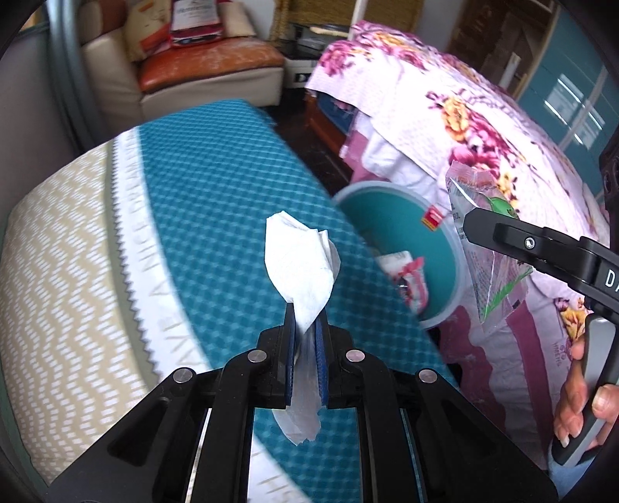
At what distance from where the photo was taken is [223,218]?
0.224m

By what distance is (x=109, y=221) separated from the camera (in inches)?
7.96

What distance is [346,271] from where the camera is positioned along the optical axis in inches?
8.46

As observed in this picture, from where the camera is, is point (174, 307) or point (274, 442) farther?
point (174, 307)

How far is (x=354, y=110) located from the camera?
1.787ft

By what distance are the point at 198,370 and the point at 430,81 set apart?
64.5 cm

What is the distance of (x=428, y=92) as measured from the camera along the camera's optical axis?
371 mm

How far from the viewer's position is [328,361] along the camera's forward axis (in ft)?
0.244

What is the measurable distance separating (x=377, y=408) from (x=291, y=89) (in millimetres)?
1537

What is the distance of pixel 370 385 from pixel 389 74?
0.600 m

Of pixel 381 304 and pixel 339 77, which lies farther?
pixel 339 77

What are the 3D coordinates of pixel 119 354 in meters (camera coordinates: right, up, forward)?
(-0.158, -0.088, 0.145)

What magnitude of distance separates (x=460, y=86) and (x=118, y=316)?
0.755 metres

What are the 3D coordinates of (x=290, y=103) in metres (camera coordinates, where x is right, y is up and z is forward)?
(-0.074, 0.908, 1.254)

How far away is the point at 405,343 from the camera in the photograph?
188 millimetres

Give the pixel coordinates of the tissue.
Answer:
(300, 267)

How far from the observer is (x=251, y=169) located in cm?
26.2

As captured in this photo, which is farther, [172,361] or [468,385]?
[468,385]
